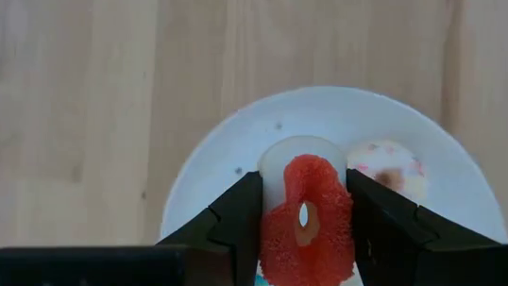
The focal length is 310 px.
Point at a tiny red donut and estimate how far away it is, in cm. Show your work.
Location: (307, 253)
Edges: (262, 222), (350, 222)
Apparent size = 350 - 262 = 88 px
True size: about 2.5 cm
Distance = focal length * true size / apparent size = 310 * 2.5 / 88 = 8.8 cm
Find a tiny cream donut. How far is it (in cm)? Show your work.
Location: (380, 159)
Edges: (355, 146), (426, 183)
Apparent size = sqrt((426 - 355)^2 + (183 - 146)^2) = 80 px
True size: about 4.7 cm
Distance = focal length * true size / apparent size = 310 * 4.7 / 80 = 18.2 cm
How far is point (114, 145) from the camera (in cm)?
21.0
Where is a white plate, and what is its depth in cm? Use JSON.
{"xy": [347, 115], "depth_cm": 18.9}
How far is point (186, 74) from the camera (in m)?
0.207
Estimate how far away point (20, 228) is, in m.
0.213
